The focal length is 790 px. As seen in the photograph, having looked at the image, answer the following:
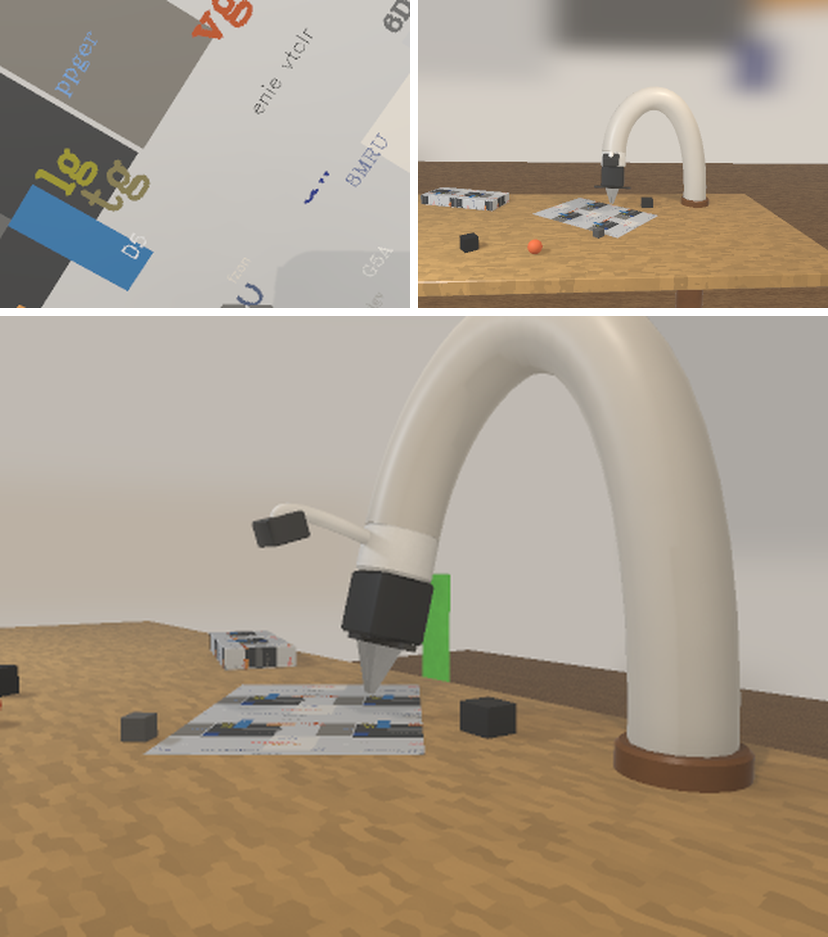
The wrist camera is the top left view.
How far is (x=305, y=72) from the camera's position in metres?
0.161

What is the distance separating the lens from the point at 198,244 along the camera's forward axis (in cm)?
17.5

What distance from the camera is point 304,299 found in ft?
0.585

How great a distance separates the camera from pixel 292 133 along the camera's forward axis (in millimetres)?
165

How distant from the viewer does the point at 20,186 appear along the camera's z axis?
173mm

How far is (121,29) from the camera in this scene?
0.160m
